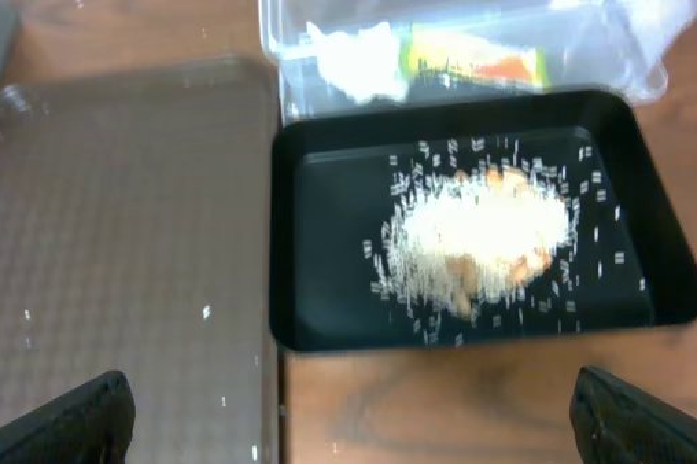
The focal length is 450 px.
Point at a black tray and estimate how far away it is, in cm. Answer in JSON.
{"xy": [574, 129], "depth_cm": 35.9}
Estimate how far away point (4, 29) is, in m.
0.483
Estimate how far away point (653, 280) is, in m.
0.304
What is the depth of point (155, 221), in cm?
36.9
